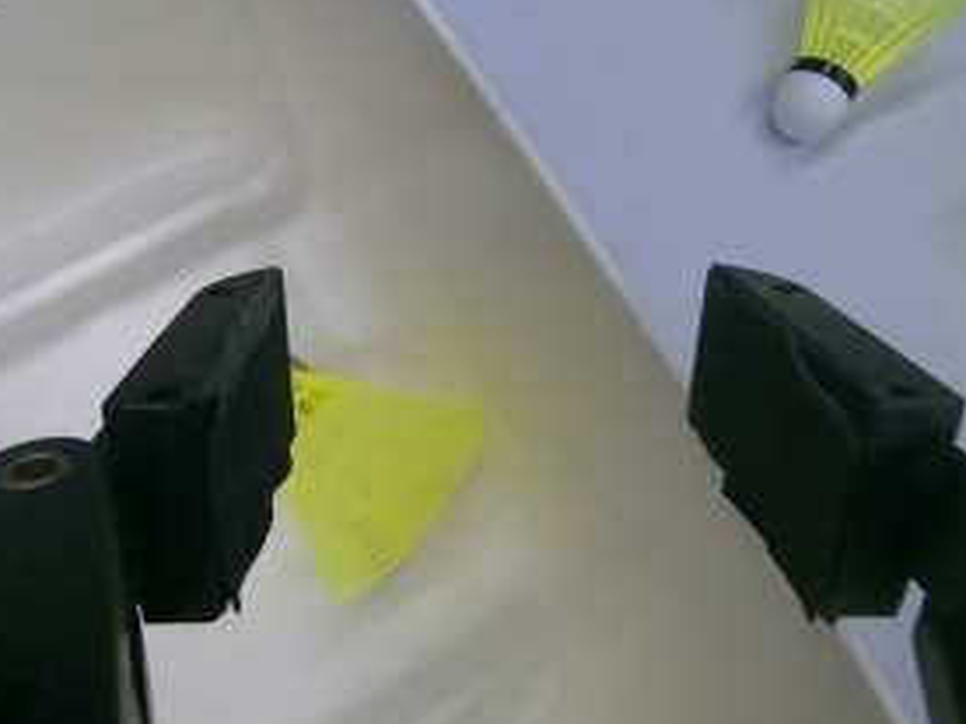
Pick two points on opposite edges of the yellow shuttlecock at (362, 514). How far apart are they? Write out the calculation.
Actual size ≈ 6.0 cm
Edges: (344, 595), (391, 390)
Apparent size = sqrt((391 - 344)^2 + (595 - 390)^2) = 210 px
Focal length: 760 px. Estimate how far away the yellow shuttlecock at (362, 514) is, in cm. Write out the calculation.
Distance = focal length * actual size / apparent size = 760 * 6.0 / 210 = 21.7 cm
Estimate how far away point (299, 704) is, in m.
0.229
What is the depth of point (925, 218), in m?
0.297
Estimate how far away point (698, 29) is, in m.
0.311
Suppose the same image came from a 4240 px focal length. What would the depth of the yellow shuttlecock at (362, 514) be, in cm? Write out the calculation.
Distance = focal length * actual size / apparent size = 4240 * 6.0 / 210 = 121.1 cm
